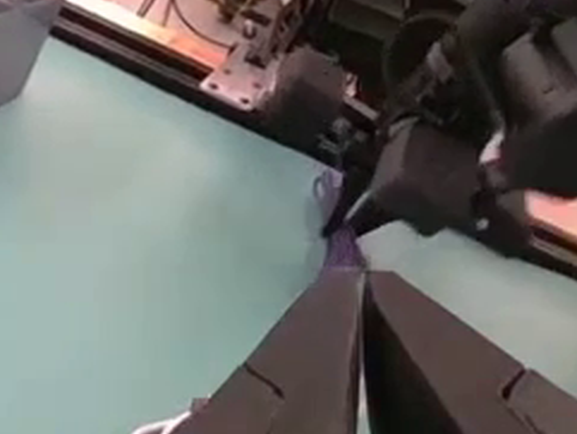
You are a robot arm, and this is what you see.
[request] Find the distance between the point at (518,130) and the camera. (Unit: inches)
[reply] Depth: 15.3 in.
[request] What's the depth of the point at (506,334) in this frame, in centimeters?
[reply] The camera is 61.1 cm from the point at (506,334).
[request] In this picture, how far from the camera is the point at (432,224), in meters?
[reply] Somewhere near 0.448 m.
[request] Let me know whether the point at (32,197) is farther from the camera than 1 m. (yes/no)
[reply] No
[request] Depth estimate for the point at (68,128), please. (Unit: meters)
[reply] Somewhere near 0.610 m.
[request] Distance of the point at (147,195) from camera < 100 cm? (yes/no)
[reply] Yes
